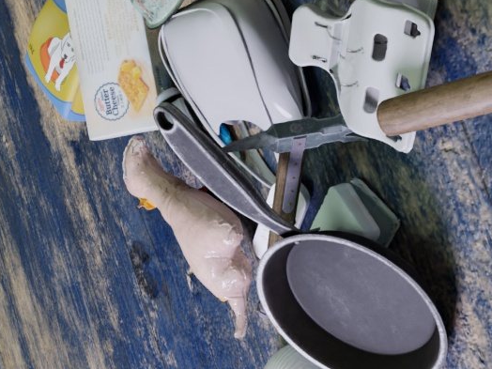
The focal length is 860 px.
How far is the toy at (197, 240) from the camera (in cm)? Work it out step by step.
Edges: (124, 149), (247, 318)
Physical size parallel to the image plane ≈ 25.7 cm
Apparent size = √((247 − 124)² + (318 − 149)²) = 209 px
Distance = focal length × physical size ÷ apparent size = 860 × 25.7 ÷ 209 = 105.8 cm
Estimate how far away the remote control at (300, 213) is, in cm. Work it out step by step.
Edges: (306, 187), (257, 258)
Physical size parallel to the image plane ≈ 9.4 cm
Apparent size = √((306 − 257)² + (258 − 187)²) = 86 px
Distance = focal length × physical size ÷ apparent size = 860 × 9.4 ÷ 86 = 94.0 cm
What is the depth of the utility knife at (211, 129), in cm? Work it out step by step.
Edges: (169, 71), (244, 164)
Physical size parallel to the image plane ≈ 14.6 cm
Apparent size = √((244 − 169)² + (164 − 71)²) = 119 px
Distance = focal length × physical size ÷ apparent size = 860 × 14.6 ÷ 119 = 105.5 cm
